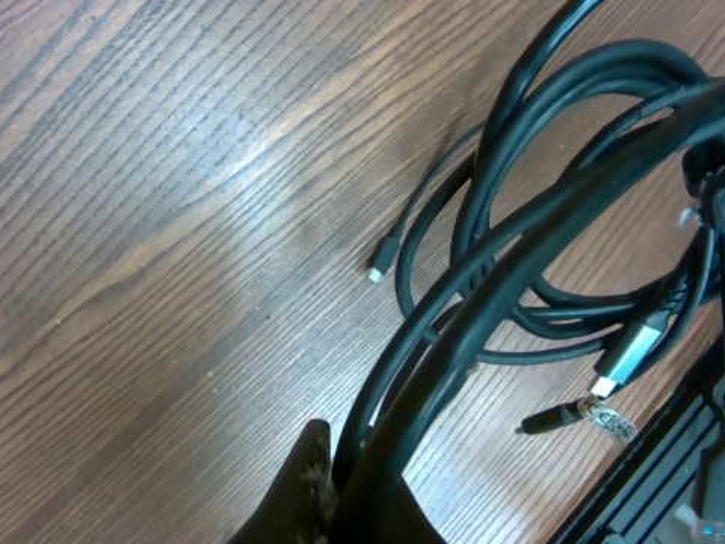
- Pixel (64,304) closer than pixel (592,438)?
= Yes.
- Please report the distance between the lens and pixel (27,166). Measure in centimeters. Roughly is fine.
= 25
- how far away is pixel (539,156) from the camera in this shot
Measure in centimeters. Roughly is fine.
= 35
